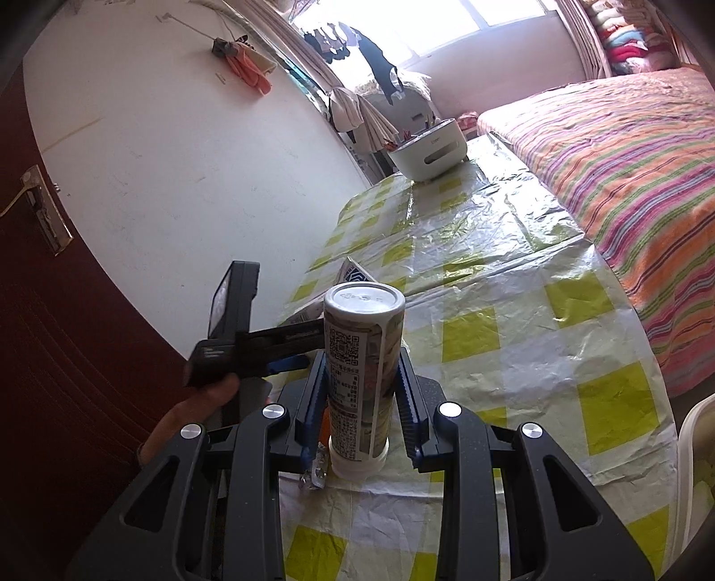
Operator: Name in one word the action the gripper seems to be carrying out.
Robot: Grasping
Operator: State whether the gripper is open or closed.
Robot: Partly open, around an object
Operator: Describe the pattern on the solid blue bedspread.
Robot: It's multicolored stripes, not solid blue
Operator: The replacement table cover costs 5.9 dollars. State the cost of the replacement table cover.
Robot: The replacement table cover costs 5.9 dollars.
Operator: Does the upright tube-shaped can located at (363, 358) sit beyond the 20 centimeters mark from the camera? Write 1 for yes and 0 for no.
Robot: 0
